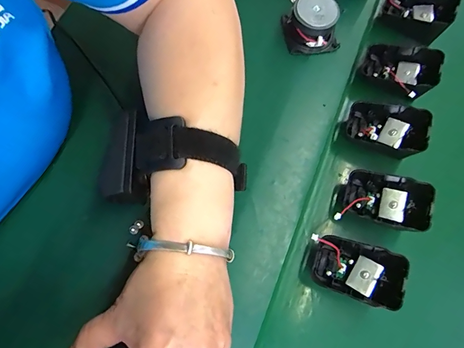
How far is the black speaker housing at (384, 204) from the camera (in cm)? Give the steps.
Endpoints: (334, 192), (432, 206)
Physical span ≈ 8.8 cm
Apparent span = √((432 - 334)² + (206 - 192)²) = 99 px
Focal length ≈ 350 px
Distance = focal length × physical span / apparent span = 350 × 8.8 / 99 = 31.1 cm
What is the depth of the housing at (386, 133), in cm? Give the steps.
Endpoints: (341, 124), (429, 138)
Physical span ≈ 8.3 cm
Apparent span = √((429 - 341)² + (138 - 124)²) = 89 px
Distance = focal length × physical span / apparent span = 350 × 8.3 / 89 = 32.6 cm
